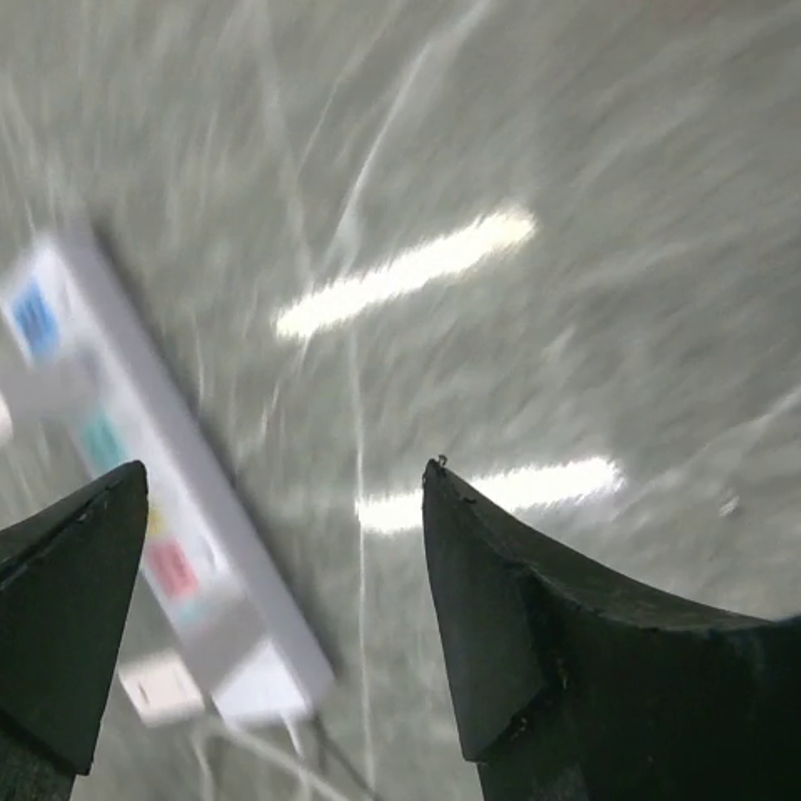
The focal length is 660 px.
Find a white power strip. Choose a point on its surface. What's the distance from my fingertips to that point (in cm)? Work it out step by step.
Where the fingertips would meet: at (281, 478), depth ≈ 14.9 cm
White power strip: at (249, 649), depth ≈ 36.2 cm
Ahead = object depth - fingertip depth = 36.2 - 14.9 = 21.3 cm
Right of the fingertips ≈ -2.5 cm
Down from the fingertips ≈ 12.1 cm
Straight-line distance = √(ahead² + right² + down²) = √(21.3² + (-2.5)² + 12.1²) = 24.6 cm
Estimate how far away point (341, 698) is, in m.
0.380
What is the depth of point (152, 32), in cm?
32.3
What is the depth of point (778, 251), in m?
0.212
